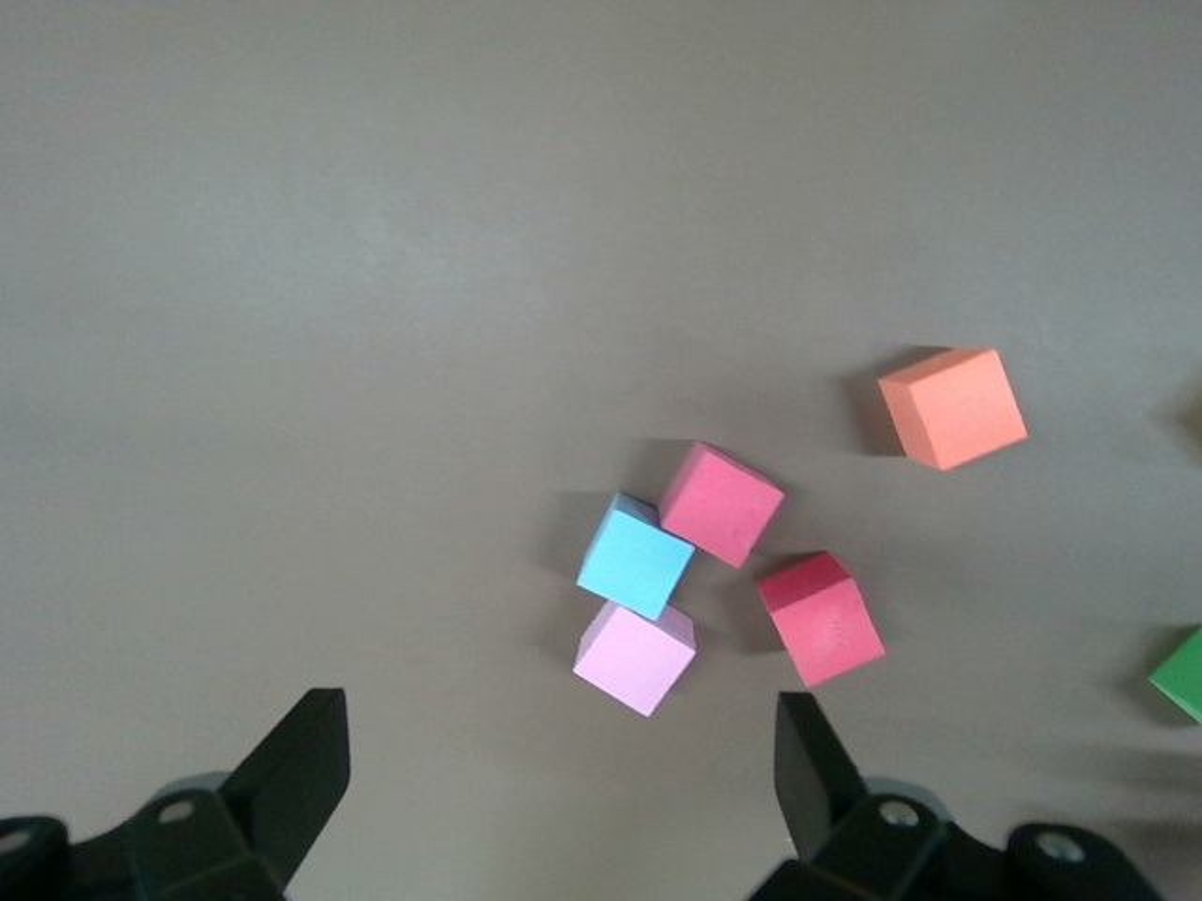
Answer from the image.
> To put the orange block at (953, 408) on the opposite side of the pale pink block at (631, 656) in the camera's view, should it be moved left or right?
left
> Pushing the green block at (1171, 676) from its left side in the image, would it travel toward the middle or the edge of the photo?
the edge
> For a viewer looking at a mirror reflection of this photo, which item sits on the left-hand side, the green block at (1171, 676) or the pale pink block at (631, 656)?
the green block
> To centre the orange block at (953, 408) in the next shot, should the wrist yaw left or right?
right
